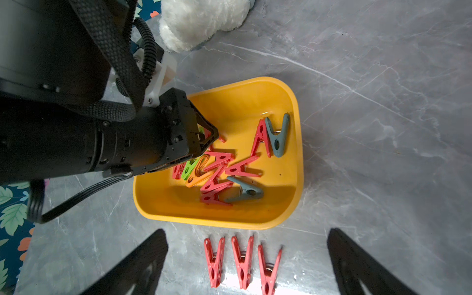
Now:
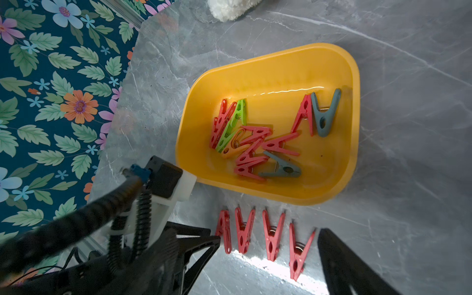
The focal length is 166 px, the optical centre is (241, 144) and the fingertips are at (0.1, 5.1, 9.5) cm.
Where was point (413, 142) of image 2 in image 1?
[349, 154]
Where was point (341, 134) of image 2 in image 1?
[293, 153]
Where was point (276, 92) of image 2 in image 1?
[235, 117]
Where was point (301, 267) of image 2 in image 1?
[272, 289]
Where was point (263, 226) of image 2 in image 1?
[233, 253]
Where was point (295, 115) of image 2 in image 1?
[252, 139]
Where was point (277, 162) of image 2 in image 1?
[240, 186]
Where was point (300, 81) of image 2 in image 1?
[254, 107]
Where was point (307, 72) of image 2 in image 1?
[259, 99]
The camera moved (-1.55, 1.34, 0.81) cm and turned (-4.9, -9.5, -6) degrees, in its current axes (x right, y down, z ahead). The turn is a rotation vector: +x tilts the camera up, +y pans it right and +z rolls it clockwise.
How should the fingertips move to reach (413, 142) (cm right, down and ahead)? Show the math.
In image 1: (349, 154)
Lens distortion: small
Without the rotation = (349, 154) rotated by (4.9, 9.5, 6) degrees = (391, 154)
Parallax in x = 391 - 413 = -22 px
Pixels from centre = 391 - 241 = 150 px
Depth = (focal length · move right - pixels from centre · move ahead) / parallax = (166 · (-1.55) - 150 · 0.81) / (-22) = (-257.3 - 121.5) / (-22) = -378.8 / (-22) = 17.2 cm
Right of the camera ≈ 18.0 cm
Down from the camera ≈ -0.2 cm
Offset = (right, down, depth) - fingertips = (18.0, -0.2, 17.2) - (0.1, 5.1, 9.5) = (17.9, -5.3, 7.7) cm
Between the fingers? no
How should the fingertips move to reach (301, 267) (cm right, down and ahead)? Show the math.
In image 1: (272, 289)
Lens distortion: small, but non-square pixels can throw off triangulation
Estimated depth ≈ 18.8 cm
Right of the camera ≈ 6.8 cm
Down from the camera ≈ 13.1 cm
Offset = (right, down, depth) - fingertips = (6.8, 13.1, 18.8) - (0.1, 5.1, 9.5) = (6.7, 8.0, 9.3) cm
Between the fingers? no
